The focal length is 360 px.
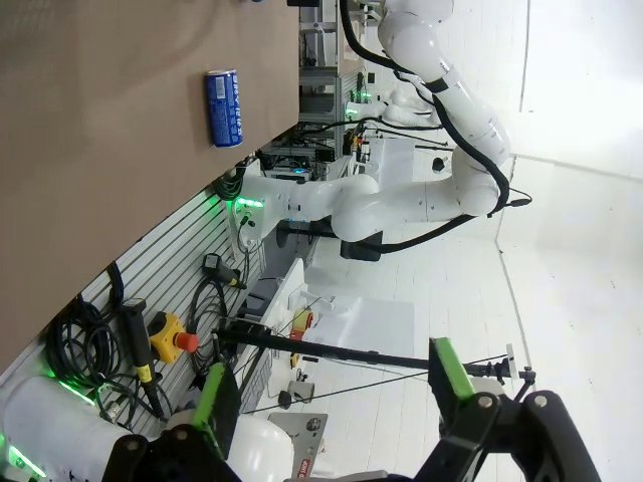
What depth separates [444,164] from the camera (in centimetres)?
309.4

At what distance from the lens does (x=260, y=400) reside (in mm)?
1147

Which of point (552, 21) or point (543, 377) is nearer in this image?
point (543, 377)

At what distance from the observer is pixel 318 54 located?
3823 mm

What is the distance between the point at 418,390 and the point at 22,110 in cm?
297.7

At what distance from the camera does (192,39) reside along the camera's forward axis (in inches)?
19.20

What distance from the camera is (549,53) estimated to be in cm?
335.5

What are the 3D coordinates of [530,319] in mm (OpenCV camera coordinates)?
(2262, 792, 3470)

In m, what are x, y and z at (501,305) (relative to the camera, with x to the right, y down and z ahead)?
(2.000, 0.657, 3.710)

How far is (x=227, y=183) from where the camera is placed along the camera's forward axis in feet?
3.03

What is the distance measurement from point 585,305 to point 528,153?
2046 millimetres

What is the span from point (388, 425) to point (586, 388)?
6.526 feet

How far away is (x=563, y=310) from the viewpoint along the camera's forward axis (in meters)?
3.50

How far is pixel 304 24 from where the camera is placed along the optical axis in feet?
7.80

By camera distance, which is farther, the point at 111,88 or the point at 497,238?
the point at 497,238

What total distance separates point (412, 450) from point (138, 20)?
2.71 metres

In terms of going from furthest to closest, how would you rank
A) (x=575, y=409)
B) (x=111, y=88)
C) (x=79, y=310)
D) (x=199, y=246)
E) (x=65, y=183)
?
(x=575, y=409)
(x=199, y=246)
(x=79, y=310)
(x=111, y=88)
(x=65, y=183)

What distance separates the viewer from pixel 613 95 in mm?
3263

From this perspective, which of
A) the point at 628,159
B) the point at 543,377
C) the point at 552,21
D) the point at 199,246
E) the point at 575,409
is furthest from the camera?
the point at 628,159

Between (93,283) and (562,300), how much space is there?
451.3 cm

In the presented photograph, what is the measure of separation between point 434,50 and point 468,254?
4.40m

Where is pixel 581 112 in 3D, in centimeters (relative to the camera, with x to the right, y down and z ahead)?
(326.2, -169.6, 356.1)

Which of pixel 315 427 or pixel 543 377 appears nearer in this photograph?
pixel 315 427
